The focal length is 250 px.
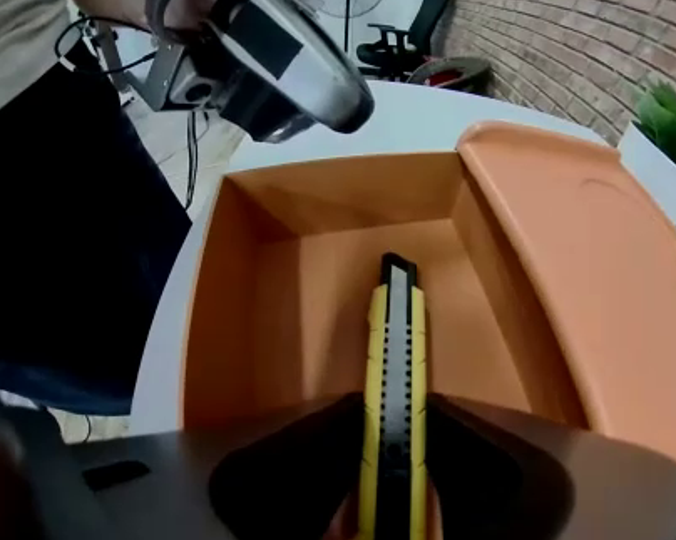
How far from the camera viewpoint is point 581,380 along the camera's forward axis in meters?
0.051

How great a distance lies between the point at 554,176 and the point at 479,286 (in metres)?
0.079

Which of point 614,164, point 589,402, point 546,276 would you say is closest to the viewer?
point 589,402

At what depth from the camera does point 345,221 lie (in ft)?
0.550

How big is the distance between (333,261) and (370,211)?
40 mm

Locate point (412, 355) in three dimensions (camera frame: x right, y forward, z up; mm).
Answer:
(32, 105, -38)

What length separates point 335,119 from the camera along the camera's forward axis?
109mm

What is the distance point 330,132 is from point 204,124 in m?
2.272

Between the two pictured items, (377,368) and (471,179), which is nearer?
(377,368)

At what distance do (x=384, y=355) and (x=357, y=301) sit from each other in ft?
0.145

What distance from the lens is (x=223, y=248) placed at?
0.404 feet

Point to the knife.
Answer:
[395, 363]

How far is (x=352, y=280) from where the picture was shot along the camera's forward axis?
154 millimetres

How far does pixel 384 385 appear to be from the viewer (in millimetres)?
103

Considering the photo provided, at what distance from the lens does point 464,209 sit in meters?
0.145

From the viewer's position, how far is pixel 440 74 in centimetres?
109.6

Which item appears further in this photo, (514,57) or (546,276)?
(514,57)

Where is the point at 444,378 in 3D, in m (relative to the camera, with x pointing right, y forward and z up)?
(0.053, 0.115, -0.057)
